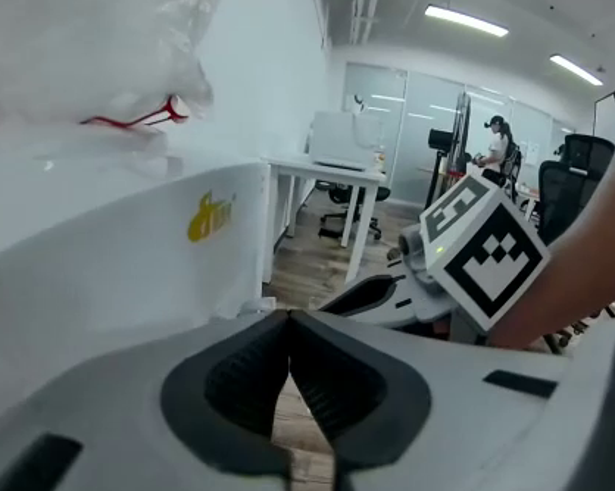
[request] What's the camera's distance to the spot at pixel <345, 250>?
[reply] Maybe 75.0 inches.
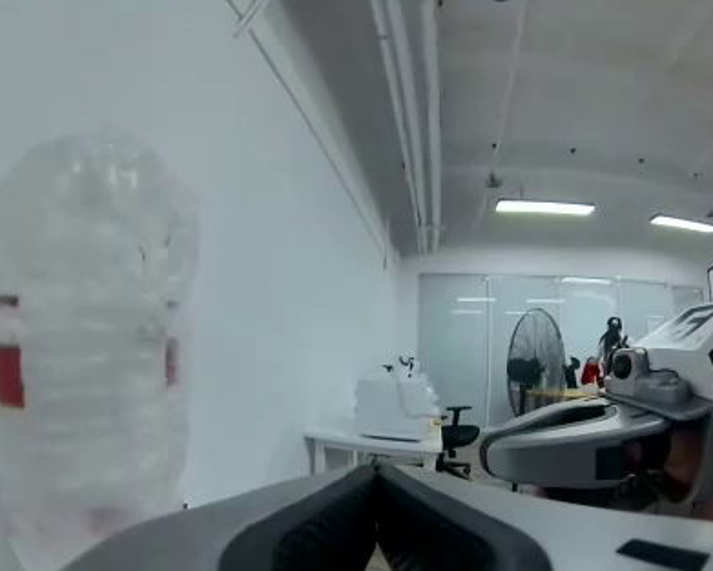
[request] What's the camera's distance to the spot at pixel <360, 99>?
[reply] Maybe 84.9 inches.
